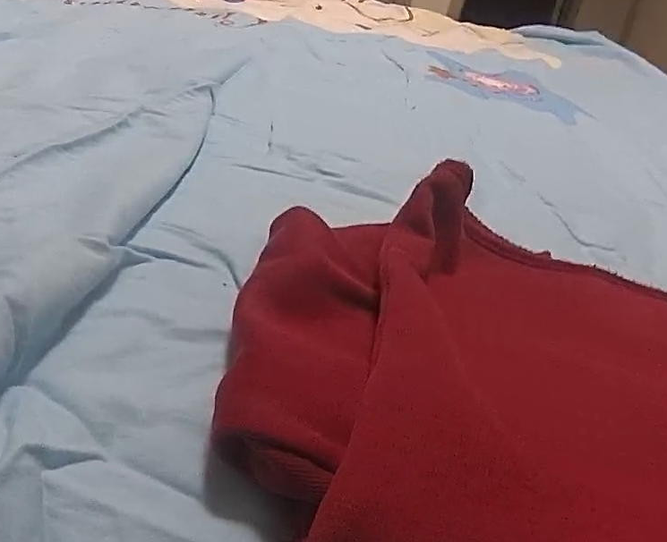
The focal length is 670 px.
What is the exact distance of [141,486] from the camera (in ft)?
0.61

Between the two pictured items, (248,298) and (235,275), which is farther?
(235,275)

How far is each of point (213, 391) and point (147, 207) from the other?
135 mm

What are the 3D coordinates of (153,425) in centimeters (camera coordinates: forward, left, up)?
(20.8, 5.9, -4.9)

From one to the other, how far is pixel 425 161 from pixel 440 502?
1.276 ft

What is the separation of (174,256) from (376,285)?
0.308 ft

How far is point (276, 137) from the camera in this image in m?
0.49

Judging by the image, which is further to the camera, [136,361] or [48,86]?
[48,86]

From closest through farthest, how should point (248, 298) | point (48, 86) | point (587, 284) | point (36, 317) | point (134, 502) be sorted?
point (134, 502), point (36, 317), point (248, 298), point (587, 284), point (48, 86)

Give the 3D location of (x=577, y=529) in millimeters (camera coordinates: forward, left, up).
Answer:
(175, -72, -73)

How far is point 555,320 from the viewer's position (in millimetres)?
316

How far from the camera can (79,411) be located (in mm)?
202

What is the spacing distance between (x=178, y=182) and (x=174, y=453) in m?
0.21

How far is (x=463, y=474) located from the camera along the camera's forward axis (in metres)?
0.18

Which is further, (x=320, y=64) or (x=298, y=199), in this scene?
(x=320, y=64)

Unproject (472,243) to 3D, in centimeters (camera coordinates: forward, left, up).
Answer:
(37.1, -7.7, 1.7)

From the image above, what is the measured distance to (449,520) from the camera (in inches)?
6.57

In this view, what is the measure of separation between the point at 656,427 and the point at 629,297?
5.39 inches

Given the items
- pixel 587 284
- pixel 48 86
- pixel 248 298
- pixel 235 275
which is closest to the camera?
pixel 248 298

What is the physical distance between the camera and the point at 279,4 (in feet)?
3.94

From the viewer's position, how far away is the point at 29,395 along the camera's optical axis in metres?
0.20

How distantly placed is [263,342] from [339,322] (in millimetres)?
42

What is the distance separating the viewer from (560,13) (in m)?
4.01
